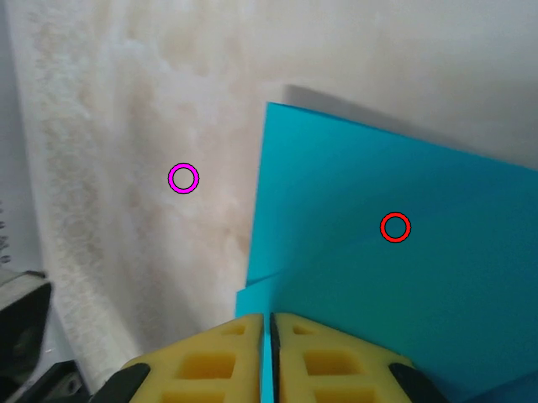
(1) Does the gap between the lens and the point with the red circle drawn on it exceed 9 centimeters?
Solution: No.
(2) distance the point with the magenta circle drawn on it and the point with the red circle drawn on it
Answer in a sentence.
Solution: The point with the magenta circle drawn on it and the point with the red circle drawn on it sit about 9.0 centimeters from each other.
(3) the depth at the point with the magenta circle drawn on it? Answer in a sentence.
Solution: Looking through the camera, the point with the magenta circle drawn on it is about 13.0 centimeters away.
